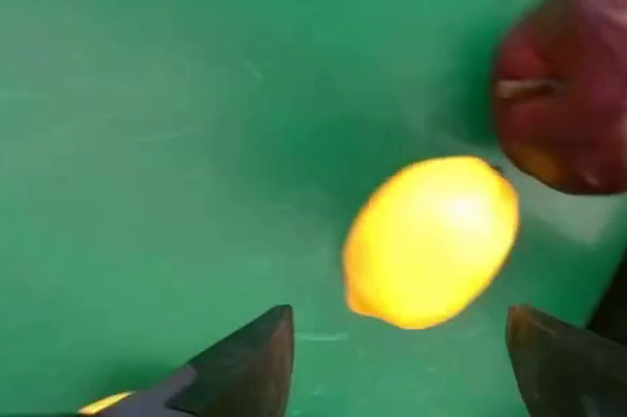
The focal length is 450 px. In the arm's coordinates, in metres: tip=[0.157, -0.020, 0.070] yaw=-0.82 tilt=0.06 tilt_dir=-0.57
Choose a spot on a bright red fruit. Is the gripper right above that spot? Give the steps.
Bright red fruit: pixel (622, 70)
Going straight down, the gripper lands at: (393, 270)
Offset right in the image ≈ 0.059 m
Offset up in the image ≈ 0.059 m
Image right, in the arm's axes = (cos(yaw), sin(yaw)) = (cos(-0.82), sin(-0.82)) = (0.682, -0.731)
Image up, in the arm's axes = (-sin(yaw), cos(yaw)) = (0.731, 0.682)
Move = offset right · image right + offset up · image up = 0.059 · (0.682, -0.731) + 0.059 · (0.731, 0.682) = (0.083, -0.003) m
New position = tip + move = (0.157, -0.020) + (0.083, -0.003) = (0.240, -0.023) m
Distance to move = √(0.083² + (-0.003)²) = 0.083 m
Lined up (within 0.02 m)? 0.083 ≥ 0.02, so no
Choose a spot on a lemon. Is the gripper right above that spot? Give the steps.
Lemon: pixel (432, 233)
Going straight down, the gripper lands at: (393, 270)
Offset right in the image ≈ 0.012 m
Offset up in the image ≈ 0.012 m
Image right, in the arm's axes = (cos(yaw), sin(yaw)) = (cos(-0.82), sin(-0.82)) = (0.682, -0.731)
Image up, in the arm's axes = (-sin(yaw), cos(yaw)) = (0.731, 0.682)
Move = offset right · image right + offset up · image up = 0.012 · (0.682, -0.731) + 0.012 · (0.731, 0.682) = (0.017, -0.001) m
New position = tip + move = (0.157, -0.020) + (0.017, -0.001) = (0.174, -0.021) m
Distance to move = √(0.017² + (-0.001)²) = 0.017 m
Lined up (within 0.02 m)? 0.017 < 0.02, so yes
